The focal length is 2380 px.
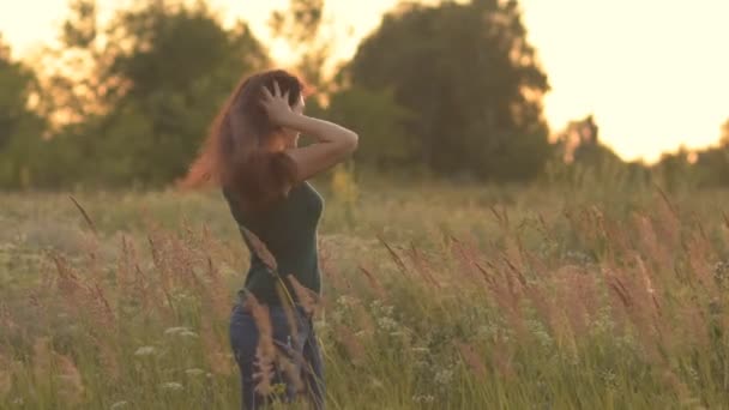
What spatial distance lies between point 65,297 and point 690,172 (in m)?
18.2

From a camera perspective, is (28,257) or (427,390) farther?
(28,257)

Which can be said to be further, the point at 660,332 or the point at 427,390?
the point at 427,390

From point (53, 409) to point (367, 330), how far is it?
248 centimetres

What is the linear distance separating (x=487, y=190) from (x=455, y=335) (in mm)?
50251

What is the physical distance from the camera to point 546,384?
1064cm

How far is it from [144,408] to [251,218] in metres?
2.05

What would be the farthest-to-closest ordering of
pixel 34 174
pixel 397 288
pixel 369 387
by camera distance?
pixel 34 174
pixel 397 288
pixel 369 387

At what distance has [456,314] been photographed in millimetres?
12695

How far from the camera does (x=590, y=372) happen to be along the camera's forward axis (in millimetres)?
10187

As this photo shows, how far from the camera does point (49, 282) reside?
1062 cm

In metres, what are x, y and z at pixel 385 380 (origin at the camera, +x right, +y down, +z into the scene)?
(0.10, 0.84, 11.35)

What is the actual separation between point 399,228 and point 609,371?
15.5m

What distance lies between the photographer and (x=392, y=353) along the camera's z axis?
12539mm

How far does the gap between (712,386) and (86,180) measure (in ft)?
224

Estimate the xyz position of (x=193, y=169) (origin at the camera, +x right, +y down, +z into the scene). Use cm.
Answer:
(-71, -15, 996)

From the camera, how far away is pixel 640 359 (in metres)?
10.9

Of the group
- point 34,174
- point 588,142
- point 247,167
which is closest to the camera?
point 247,167

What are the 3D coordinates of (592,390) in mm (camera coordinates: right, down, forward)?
(993, 805, 10359)

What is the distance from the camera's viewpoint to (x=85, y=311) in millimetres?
10906

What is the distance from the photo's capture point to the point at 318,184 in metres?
61.8

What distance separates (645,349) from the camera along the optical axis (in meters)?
9.09

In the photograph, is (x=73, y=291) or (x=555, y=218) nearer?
(x=73, y=291)
